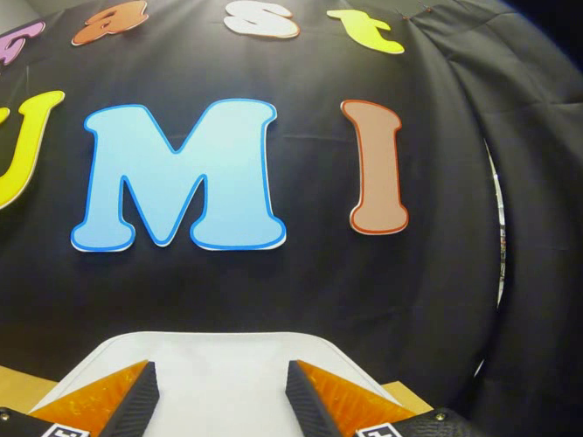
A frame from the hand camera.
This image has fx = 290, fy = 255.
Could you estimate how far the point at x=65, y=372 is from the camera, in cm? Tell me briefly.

Maybe 33.5 centimetres.

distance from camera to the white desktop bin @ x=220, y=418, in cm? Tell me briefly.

I'd say 10.6 centimetres.

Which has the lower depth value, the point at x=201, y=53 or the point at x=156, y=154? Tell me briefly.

Closer: the point at x=156, y=154

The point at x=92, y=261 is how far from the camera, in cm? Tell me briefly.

Depth: 36.0 centimetres.

